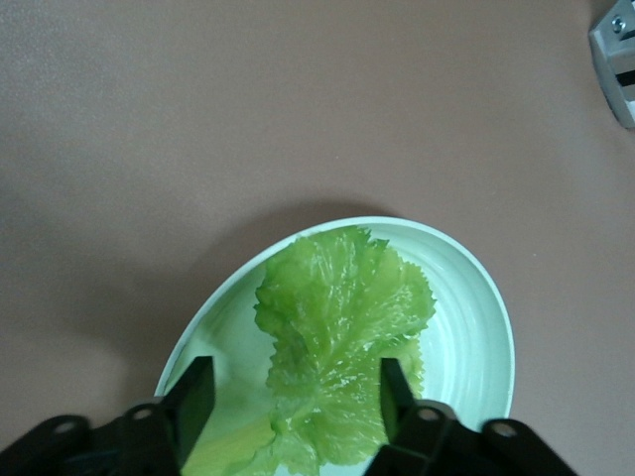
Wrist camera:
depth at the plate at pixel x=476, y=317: 8.6 in
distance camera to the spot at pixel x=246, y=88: 6.9 in
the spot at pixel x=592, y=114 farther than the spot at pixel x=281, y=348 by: 3.5 in
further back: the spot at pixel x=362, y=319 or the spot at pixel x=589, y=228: the spot at pixel x=589, y=228
